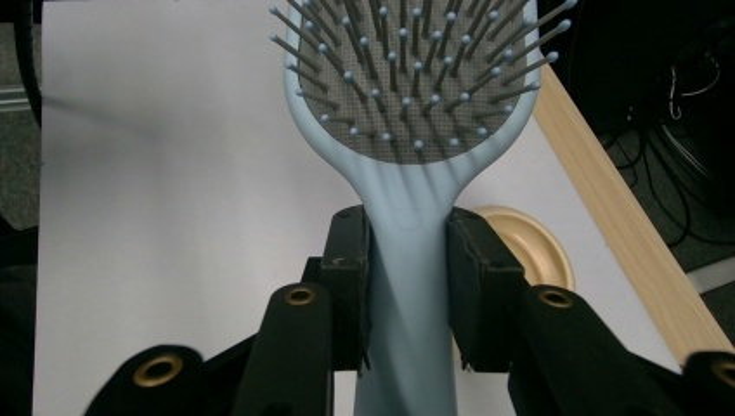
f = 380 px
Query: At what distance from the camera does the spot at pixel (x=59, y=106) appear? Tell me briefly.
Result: It's roughly 0.348 meters from the lens.
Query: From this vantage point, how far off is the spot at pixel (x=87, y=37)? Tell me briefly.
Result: The spot at pixel (x=87, y=37) sits about 0.387 meters away.
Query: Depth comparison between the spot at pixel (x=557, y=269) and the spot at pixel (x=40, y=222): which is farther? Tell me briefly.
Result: The spot at pixel (x=40, y=222) sits farther back.
